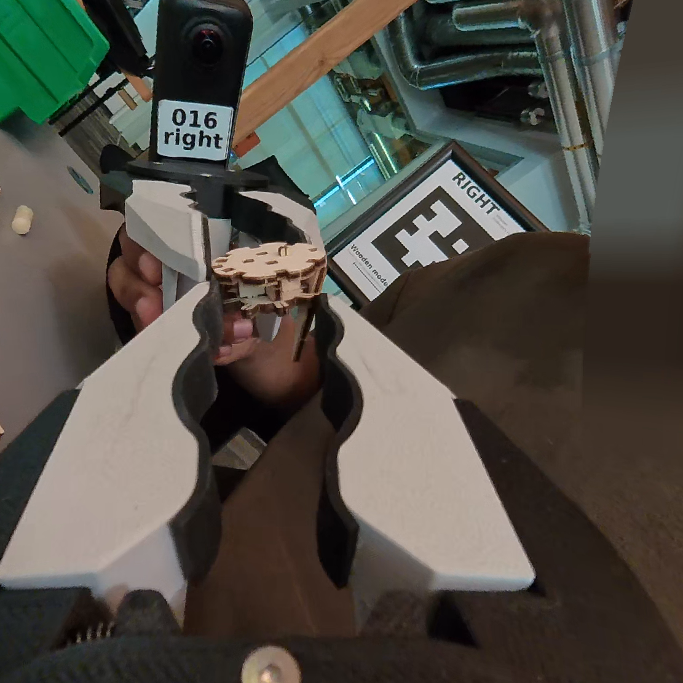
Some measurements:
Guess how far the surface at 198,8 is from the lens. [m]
~0.223 m
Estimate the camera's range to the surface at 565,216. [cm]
~333.8 cm
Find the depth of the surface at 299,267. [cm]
~13.7 cm
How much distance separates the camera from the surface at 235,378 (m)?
~0.385 m
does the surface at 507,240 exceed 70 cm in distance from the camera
no
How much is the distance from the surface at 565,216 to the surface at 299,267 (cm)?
~357.7 cm
